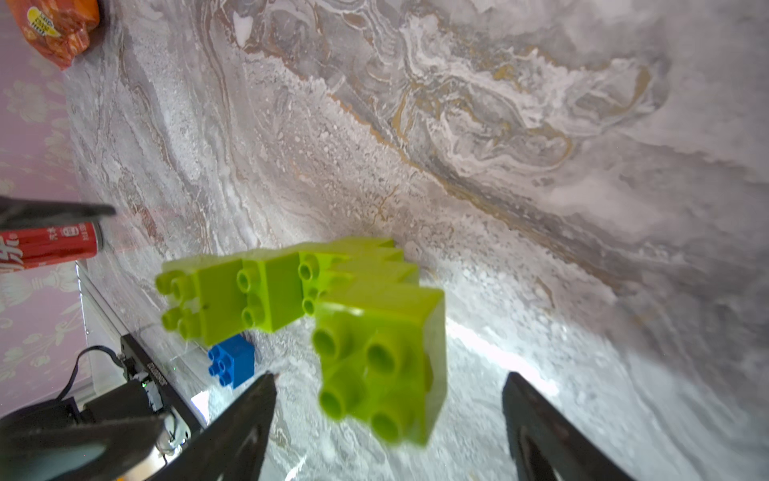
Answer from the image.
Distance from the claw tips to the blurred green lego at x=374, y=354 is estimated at 4.2 cm.
